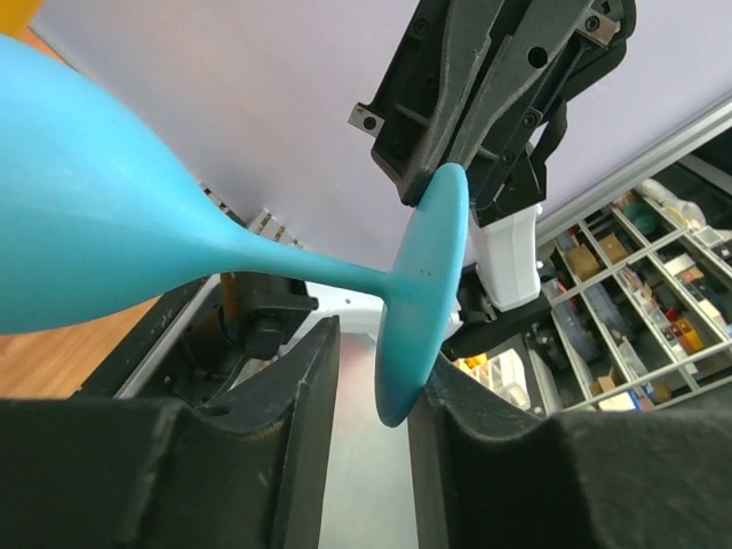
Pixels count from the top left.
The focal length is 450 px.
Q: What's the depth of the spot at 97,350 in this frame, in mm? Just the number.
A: 381
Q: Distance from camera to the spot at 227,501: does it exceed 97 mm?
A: No
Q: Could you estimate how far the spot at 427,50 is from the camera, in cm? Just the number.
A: 18.6
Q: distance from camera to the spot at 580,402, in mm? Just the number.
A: 4221
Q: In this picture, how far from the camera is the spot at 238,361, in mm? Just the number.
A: 439
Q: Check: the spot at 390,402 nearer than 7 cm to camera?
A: No
